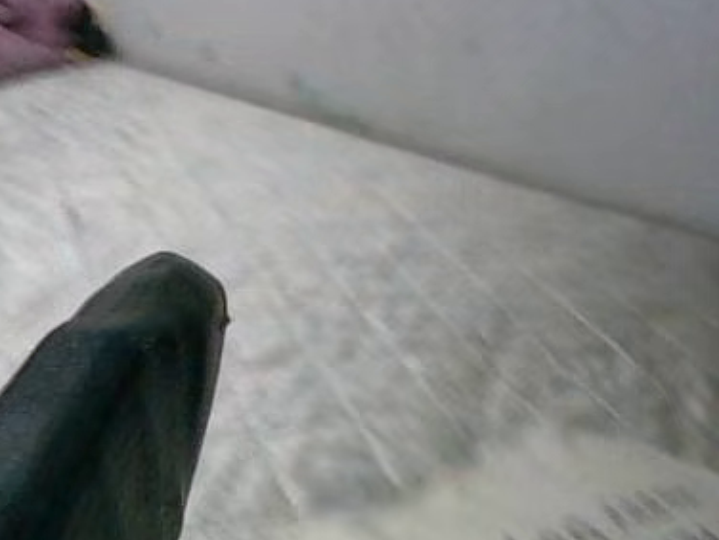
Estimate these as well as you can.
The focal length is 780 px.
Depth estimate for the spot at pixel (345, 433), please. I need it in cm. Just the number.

74.7

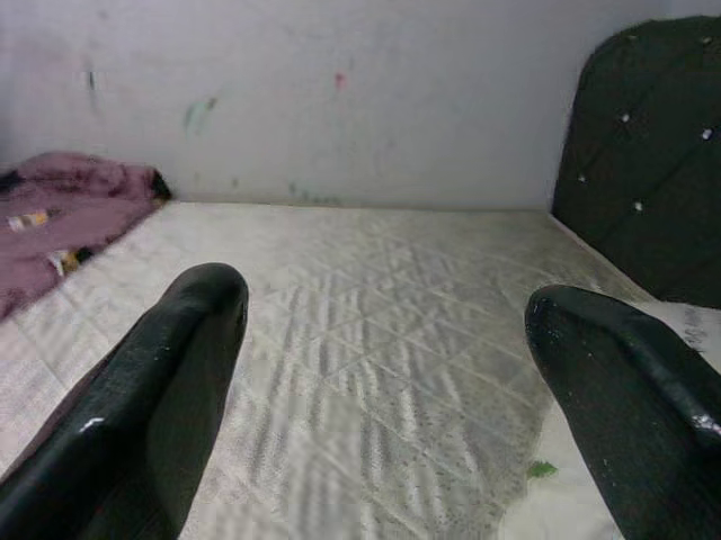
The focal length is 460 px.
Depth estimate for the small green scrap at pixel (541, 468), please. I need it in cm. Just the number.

47.4

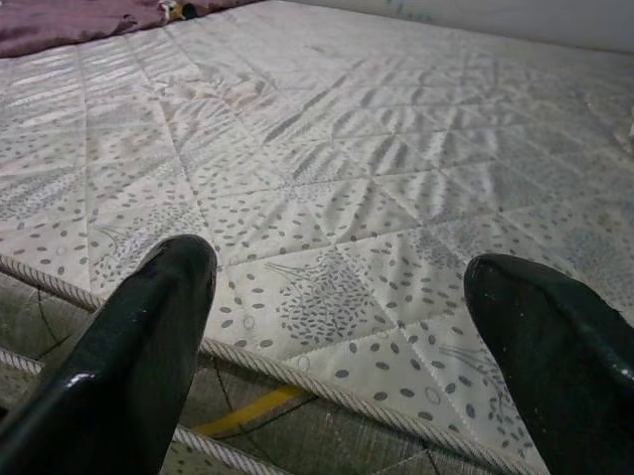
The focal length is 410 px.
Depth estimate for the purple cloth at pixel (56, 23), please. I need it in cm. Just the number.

85.7

